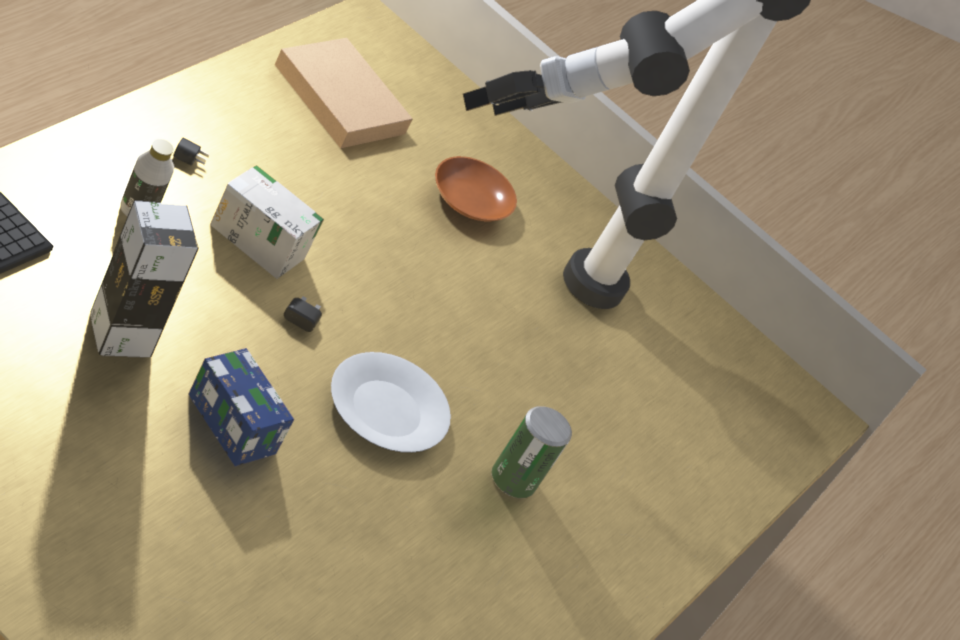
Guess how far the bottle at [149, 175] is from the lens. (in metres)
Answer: 2.6 metres
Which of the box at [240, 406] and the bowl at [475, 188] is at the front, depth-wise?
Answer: The box
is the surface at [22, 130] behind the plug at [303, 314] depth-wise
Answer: Yes
